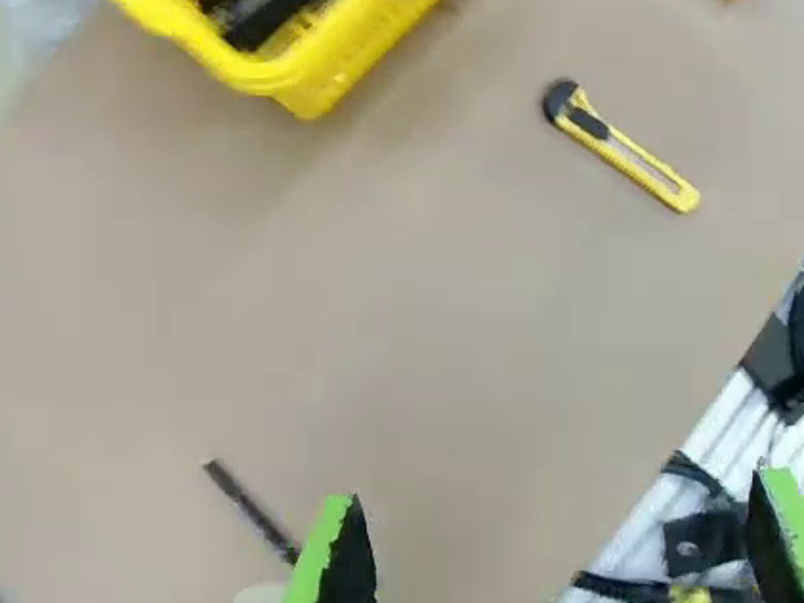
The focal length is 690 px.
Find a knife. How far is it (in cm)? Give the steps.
Location: (621, 145)
Edges: (546, 89), (687, 212)
Span in the image = sqrt((687 - 546)^2 + (212 - 89)^2) = 187 px
Actual span: about 14.4 cm
Depth = focal length * actual span / span in the image = 690 * 14.4 / 187 = 53.1 cm
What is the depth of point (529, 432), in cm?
50.0
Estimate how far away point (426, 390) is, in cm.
49.1
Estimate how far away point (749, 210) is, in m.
0.541
